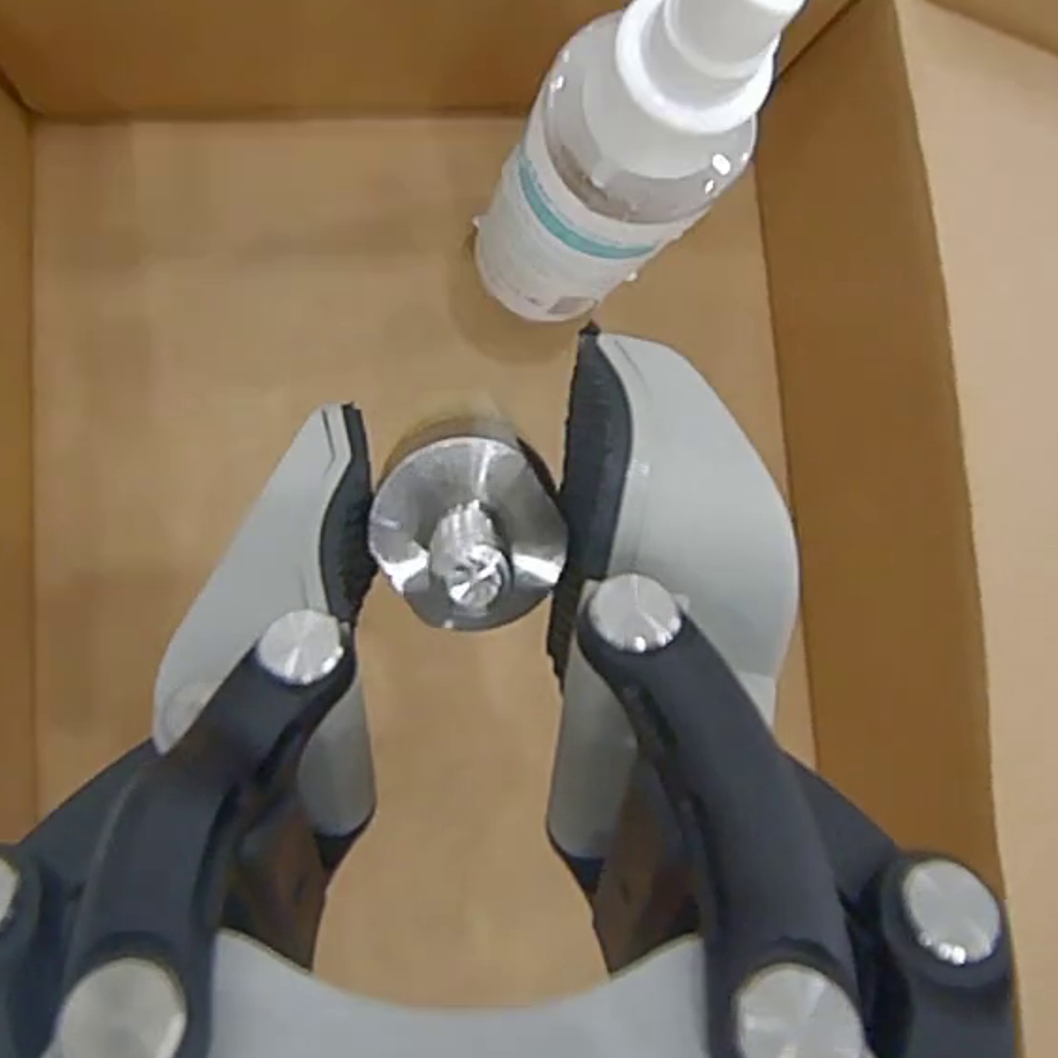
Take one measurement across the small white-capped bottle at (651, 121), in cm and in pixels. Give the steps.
True size ≈ 3.8 cm
Edges: (570, 40), (722, 192)
Size in the image = √((722 - 570)² + (192 - 40)²) = 215 px
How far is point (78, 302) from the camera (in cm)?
23.5
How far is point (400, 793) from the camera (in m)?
0.232
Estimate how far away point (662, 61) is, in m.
0.135
